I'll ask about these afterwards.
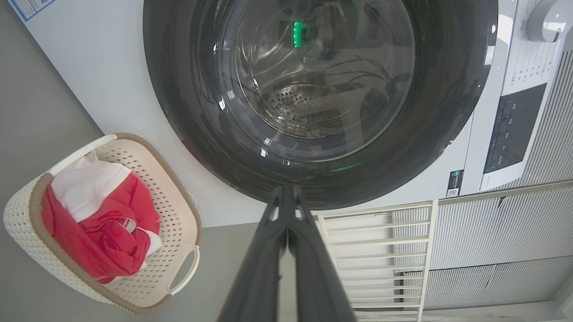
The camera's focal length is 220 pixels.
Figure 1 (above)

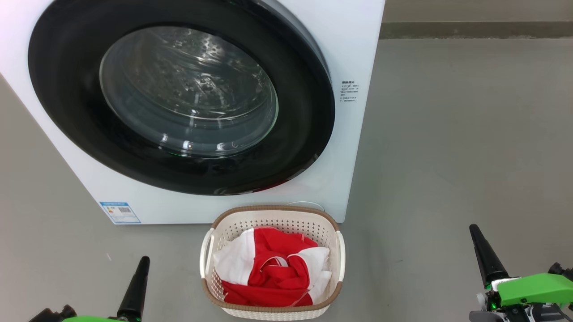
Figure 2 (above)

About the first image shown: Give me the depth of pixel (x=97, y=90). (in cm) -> 44.1
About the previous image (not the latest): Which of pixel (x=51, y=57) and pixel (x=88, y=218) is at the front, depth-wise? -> pixel (x=88, y=218)
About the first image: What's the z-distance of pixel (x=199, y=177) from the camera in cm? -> 49.4
